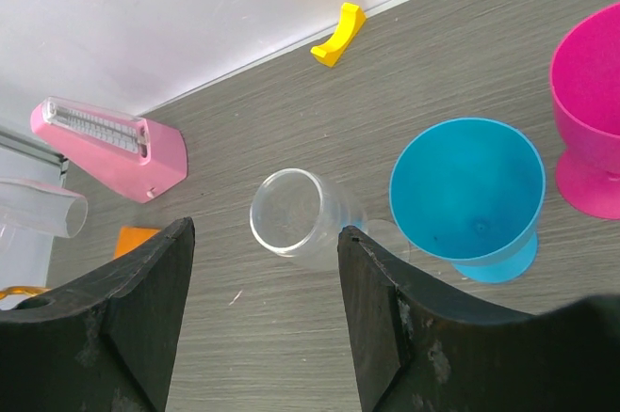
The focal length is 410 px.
Query: Forward distance along the gripper's axis, fingertips to the pink goblet at pixel x=615, y=93?
Result: 13cm along the approach axis.
Query: How far past the fingertips, in the pointing direction, is the empty blue goblet at pixel x=466, y=195?
Result: 11cm in the pointing direction.
Query: Is the empty blue goblet at pixel x=466, y=195 left or right of the robot hand?
Result: Going by the photo, right.
Query: Right or left: which way to slide the gripper toward the pink goblet at pixel x=615, y=93?
Result: Going by the photo, right.
